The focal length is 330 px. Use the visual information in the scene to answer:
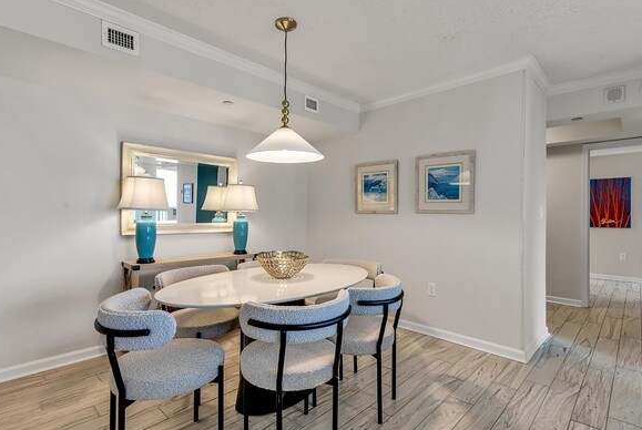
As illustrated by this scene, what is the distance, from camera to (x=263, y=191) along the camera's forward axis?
4.01m

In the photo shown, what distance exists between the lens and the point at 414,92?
11.0 feet

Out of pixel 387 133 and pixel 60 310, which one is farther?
pixel 387 133

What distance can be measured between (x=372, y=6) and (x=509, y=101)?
1493 mm

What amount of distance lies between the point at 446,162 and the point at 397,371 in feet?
6.25

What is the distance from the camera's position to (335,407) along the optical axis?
162cm

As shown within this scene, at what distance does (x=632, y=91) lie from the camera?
285 centimetres

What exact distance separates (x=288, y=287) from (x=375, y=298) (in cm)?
51

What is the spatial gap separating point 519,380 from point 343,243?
2210 millimetres

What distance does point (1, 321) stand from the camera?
235 centimetres

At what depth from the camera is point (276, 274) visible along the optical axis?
7.09ft

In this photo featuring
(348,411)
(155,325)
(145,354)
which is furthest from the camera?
(348,411)

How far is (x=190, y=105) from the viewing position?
2.92 meters

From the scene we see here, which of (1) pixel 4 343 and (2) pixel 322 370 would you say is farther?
(1) pixel 4 343

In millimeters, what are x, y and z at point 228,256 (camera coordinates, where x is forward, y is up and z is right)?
(3290, -414, -913)

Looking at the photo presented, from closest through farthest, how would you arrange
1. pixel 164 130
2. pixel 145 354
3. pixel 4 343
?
pixel 145 354
pixel 4 343
pixel 164 130

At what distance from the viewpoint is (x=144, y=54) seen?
218 cm

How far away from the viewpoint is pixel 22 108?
7.95 feet

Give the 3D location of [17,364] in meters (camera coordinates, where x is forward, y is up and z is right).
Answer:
(2.41, -1.09, -2.21)

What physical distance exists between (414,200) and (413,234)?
0.35m

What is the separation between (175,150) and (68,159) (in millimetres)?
855

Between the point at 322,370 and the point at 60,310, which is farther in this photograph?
the point at 60,310

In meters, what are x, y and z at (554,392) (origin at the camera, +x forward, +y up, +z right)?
(2.21, -1.19, 1.57)
